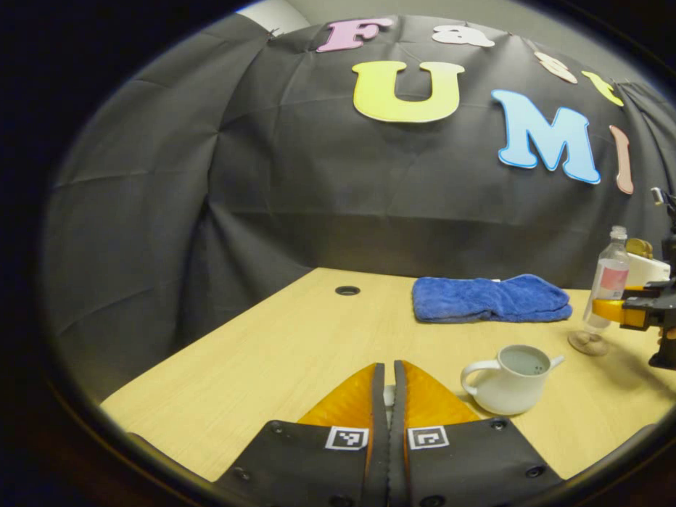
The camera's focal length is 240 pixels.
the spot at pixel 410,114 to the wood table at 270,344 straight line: 68.5 cm
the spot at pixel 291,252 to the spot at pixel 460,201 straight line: 52.3 cm
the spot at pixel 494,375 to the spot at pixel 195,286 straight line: 90.9 cm
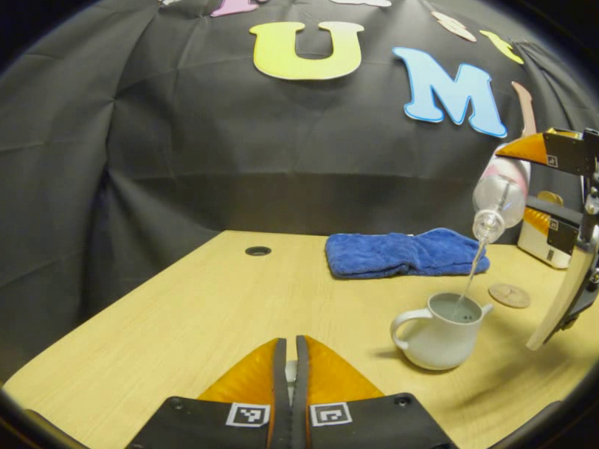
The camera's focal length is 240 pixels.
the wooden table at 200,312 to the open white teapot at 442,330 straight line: 28.6 cm
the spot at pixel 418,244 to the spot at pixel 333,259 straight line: 19.9 cm
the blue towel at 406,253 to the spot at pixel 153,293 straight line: 45.3 cm
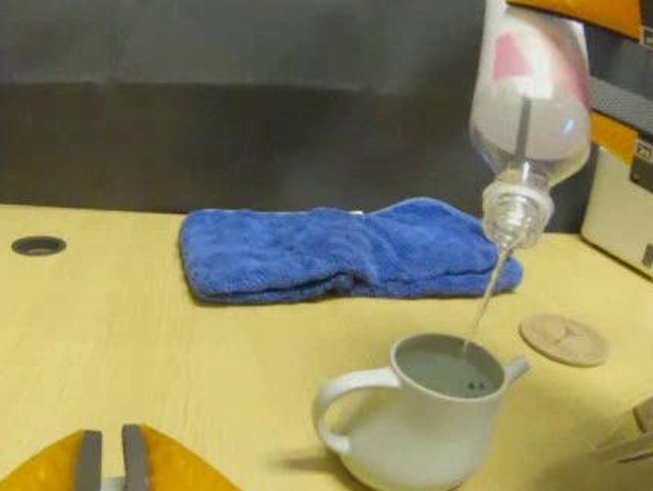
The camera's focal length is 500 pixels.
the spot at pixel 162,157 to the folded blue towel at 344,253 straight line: 28.9 cm
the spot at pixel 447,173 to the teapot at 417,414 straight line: 57.3 cm
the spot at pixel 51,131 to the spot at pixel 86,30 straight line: 15.4 cm
